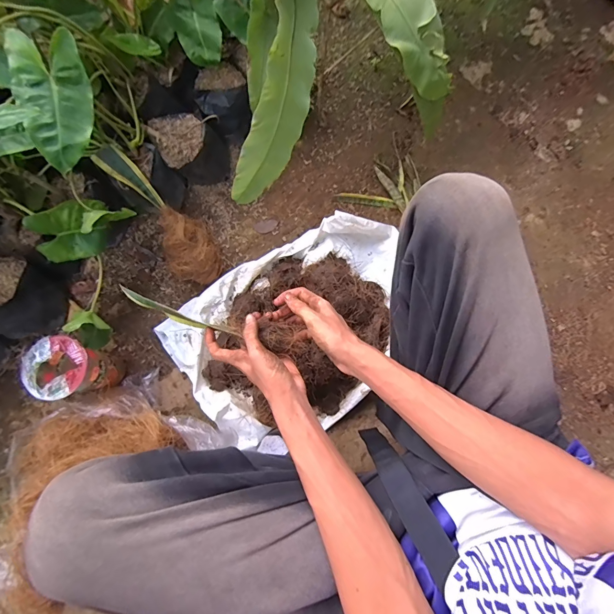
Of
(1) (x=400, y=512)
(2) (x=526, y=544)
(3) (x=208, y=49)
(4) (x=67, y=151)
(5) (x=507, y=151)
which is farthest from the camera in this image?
(5) (x=507, y=151)

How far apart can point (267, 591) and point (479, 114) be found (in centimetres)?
93.7

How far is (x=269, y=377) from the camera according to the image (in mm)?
417

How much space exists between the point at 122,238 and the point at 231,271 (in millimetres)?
242

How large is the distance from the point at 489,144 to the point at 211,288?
0.68 meters

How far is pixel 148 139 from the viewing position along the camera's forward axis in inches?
25.03

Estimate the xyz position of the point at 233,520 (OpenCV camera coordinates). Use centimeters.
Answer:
(-6.7, 19.6, 32.2)

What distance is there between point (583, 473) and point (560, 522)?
0.154ft

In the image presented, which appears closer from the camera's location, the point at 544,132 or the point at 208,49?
the point at 208,49

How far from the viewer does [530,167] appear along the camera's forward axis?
30.39 inches

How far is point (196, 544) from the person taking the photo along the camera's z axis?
296 millimetres

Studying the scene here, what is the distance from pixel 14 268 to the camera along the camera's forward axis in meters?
0.58

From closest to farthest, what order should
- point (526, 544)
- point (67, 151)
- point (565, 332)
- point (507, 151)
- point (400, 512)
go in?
point (526, 544), point (400, 512), point (67, 151), point (565, 332), point (507, 151)

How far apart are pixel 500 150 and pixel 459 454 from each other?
70.8cm

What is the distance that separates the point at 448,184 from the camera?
1.067ft

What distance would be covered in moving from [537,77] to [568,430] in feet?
2.56

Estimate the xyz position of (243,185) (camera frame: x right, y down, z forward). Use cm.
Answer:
(-10.0, -19.2, 55.2)

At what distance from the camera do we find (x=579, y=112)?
2.566 feet

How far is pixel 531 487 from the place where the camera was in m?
0.32

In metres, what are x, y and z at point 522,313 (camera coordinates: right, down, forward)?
(0.212, 0.007, 0.344)

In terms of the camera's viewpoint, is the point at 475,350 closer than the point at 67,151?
Yes

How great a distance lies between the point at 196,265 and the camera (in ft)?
2.12
